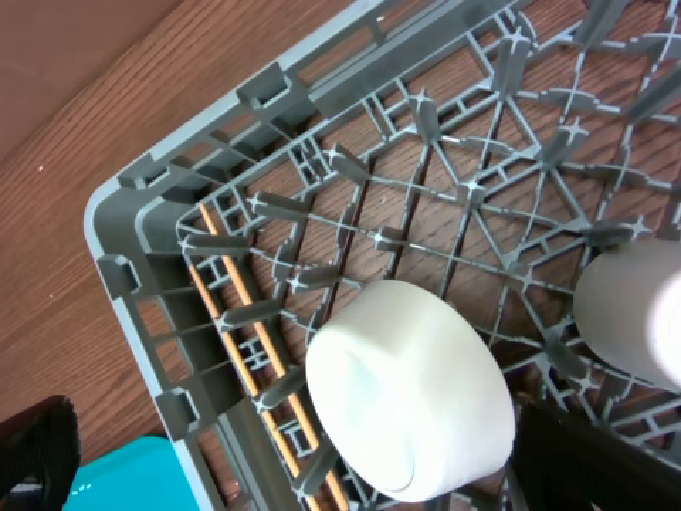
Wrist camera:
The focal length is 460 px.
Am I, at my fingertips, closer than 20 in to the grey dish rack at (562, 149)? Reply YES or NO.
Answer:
YES
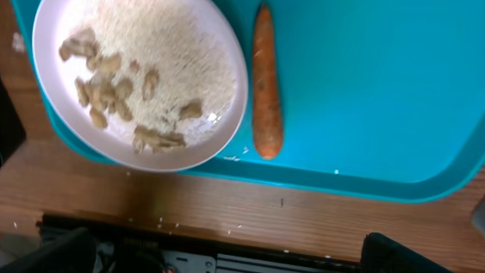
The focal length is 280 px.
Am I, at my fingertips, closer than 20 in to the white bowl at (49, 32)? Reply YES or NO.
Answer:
YES
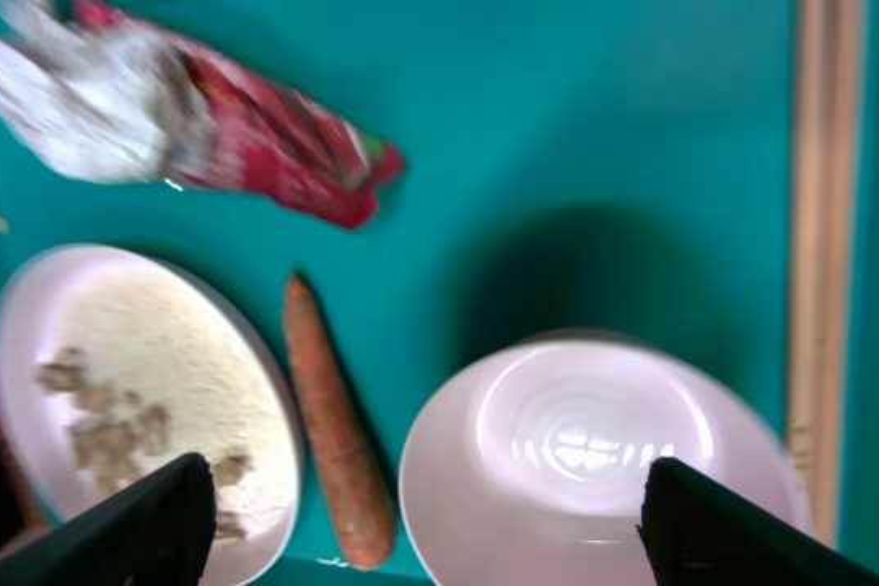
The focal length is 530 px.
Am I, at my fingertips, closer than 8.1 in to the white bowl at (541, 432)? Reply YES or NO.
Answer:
YES
